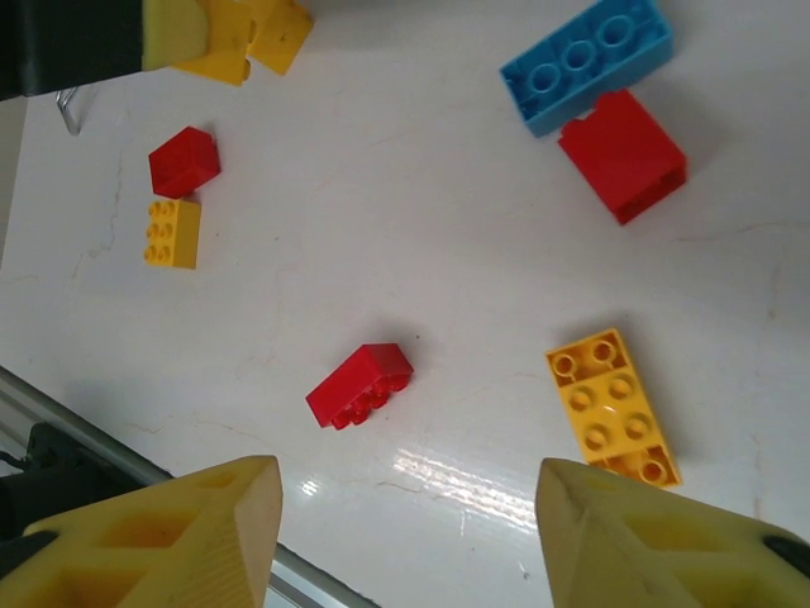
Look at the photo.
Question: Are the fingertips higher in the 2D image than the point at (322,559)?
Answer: Yep

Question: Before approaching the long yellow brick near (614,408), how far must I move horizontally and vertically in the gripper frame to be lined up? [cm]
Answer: 8.2 centimetres right / 5.4 centimetres down

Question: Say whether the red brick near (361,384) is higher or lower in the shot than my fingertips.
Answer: Higher

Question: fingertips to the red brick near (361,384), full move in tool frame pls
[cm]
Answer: 2.3 centimetres left / 7.3 centimetres down / 13.2 centimetres forward

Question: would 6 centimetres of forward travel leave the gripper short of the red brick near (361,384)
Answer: Yep

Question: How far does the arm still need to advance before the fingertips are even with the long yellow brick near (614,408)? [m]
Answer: About 0.090 metres

